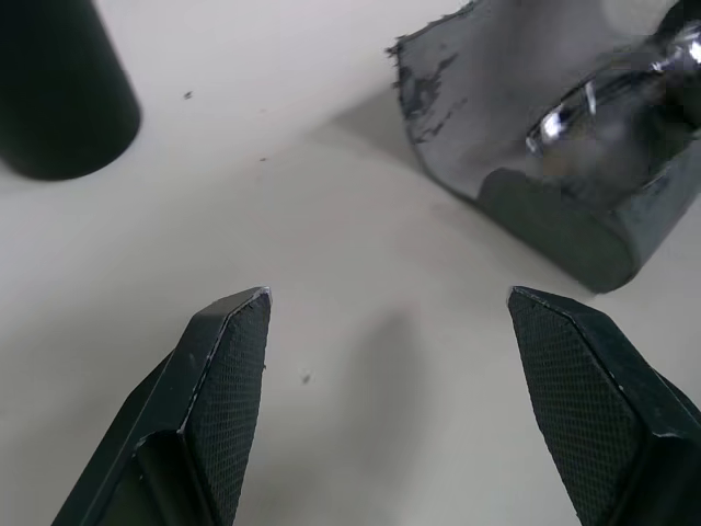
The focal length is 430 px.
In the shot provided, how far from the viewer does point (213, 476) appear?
0.211 ft

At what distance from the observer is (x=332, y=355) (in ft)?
0.427

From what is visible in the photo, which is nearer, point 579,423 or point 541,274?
point 579,423

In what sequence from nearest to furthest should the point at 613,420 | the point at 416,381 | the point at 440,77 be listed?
the point at 613,420, the point at 416,381, the point at 440,77

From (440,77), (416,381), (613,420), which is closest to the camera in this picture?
(613,420)

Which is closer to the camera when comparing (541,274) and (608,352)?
(608,352)

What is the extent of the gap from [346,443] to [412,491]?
0.80 inches

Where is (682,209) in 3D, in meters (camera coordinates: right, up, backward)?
(0.114, 0.019, -0.147)

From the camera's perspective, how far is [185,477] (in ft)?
0.198

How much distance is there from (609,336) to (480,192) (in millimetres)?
94

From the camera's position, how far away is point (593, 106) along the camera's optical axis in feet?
0.468

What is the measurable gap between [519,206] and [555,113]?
0.108 feet

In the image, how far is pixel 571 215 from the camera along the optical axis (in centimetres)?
13.8

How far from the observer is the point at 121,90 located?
17.7 cm

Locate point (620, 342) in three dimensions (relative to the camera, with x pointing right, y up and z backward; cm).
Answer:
(4.4, -1.3, -7.1)

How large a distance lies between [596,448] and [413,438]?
0.186 ft

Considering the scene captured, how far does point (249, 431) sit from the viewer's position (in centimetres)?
8.2

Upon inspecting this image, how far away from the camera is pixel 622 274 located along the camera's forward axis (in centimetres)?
13.6

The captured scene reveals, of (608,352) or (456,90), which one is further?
(456,90)

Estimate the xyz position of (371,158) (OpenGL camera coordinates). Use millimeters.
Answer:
(8, 43, -176)

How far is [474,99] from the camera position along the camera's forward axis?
17.8 cm

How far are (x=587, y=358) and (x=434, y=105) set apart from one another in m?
0.127

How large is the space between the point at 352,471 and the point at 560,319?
0.214 ft
